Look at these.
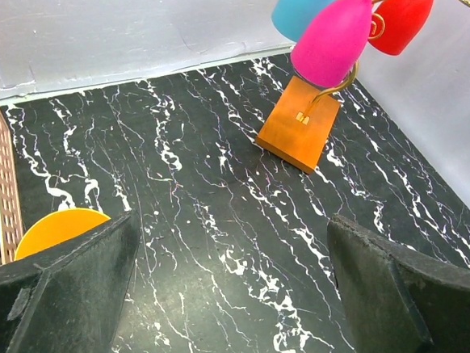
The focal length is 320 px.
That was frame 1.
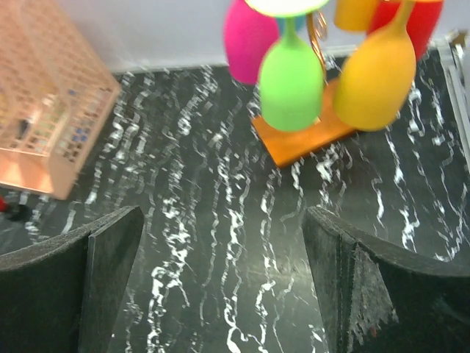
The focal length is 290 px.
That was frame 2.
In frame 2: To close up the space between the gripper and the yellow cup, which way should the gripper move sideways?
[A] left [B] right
[B]
